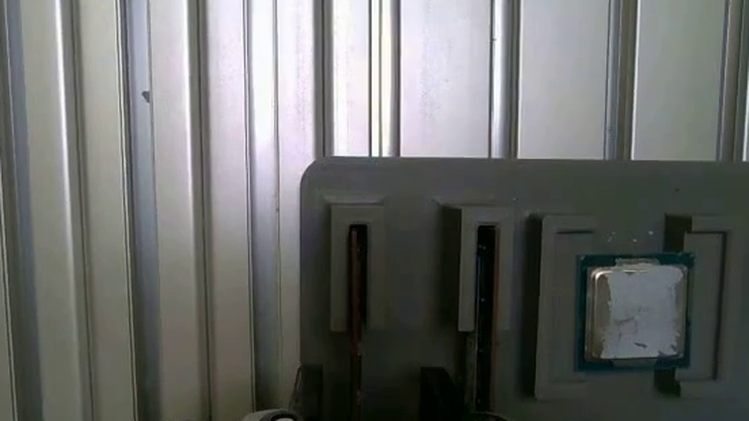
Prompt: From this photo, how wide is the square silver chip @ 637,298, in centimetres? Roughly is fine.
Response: 3cm

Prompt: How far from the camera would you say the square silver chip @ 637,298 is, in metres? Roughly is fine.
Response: 0.16m

